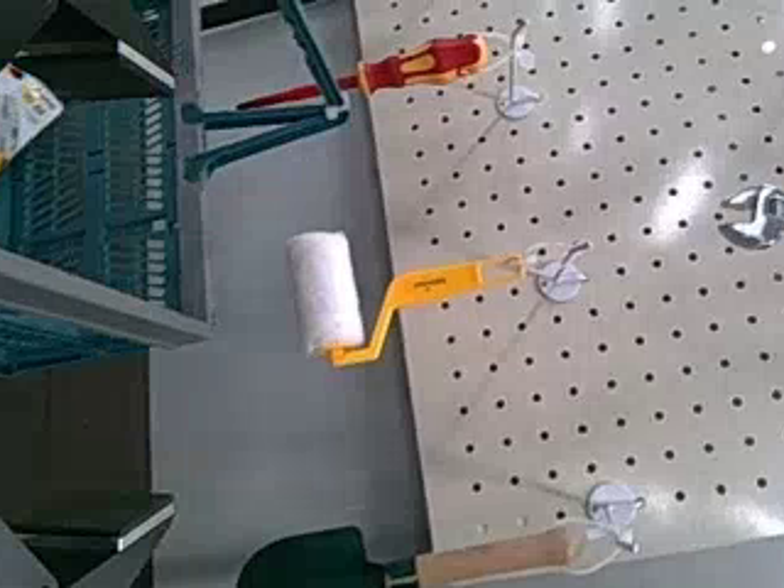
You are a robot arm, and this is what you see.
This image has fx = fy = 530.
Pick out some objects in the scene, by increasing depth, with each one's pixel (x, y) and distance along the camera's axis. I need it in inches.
- yellow paint roller: [319, 263]; 13.8 in
- white pegboard hook: [616, 508]; 15.1 in
- red screwdriver: [439, 62]; 15.8 in
- white pegboard hook: [557, 280]; 16.9 in
- white pegboard hook: [515, 101]; 18.8 in

